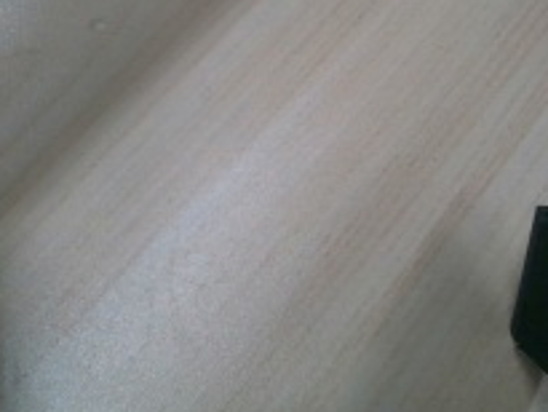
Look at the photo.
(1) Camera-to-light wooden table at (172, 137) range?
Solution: 136 millimetres.
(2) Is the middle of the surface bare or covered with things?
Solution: The middle of the surface is bare.
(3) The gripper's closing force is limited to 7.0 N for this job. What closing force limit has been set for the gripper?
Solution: The gripper's closing force limit is 7.0 N.
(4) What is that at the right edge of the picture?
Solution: a black, hard-edged object, partly cut off
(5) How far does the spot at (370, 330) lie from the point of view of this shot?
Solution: 126 millimetres, roughly.
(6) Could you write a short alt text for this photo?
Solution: A blurry close-up of a pale wood-grain surface with part of a dark object at one side.
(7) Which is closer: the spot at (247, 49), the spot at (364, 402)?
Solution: The spot at (364, 402), by the look of it.
